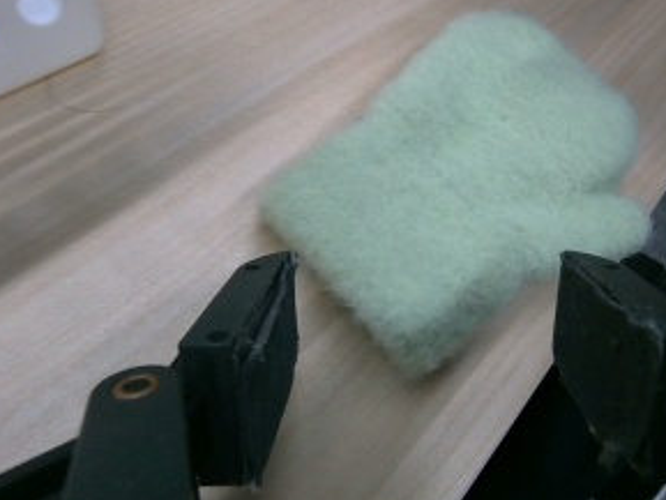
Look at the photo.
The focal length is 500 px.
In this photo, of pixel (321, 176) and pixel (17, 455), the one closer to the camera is pixel (17, 455).
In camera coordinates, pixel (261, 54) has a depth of 0.16 m.
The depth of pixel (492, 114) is 0.15 m.
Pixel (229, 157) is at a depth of 0.14 m.
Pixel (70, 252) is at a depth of 0.12 m.
